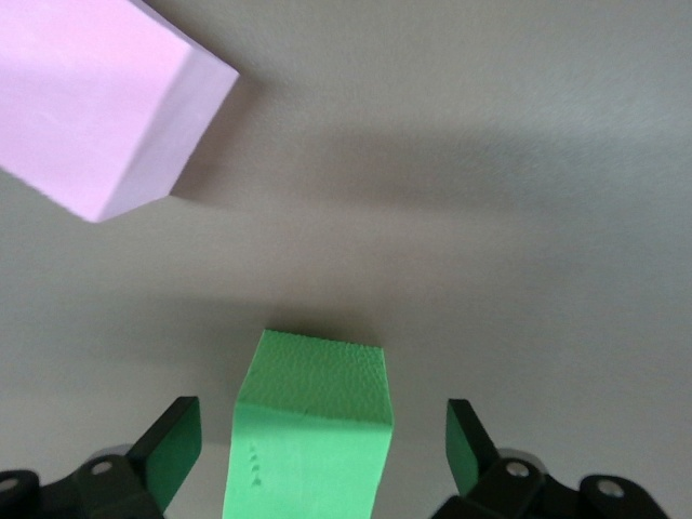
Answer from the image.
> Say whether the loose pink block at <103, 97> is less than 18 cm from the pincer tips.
Yep.
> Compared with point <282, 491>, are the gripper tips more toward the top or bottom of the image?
Top.
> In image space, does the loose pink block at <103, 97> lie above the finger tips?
Yep.
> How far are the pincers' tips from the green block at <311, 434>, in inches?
0.4
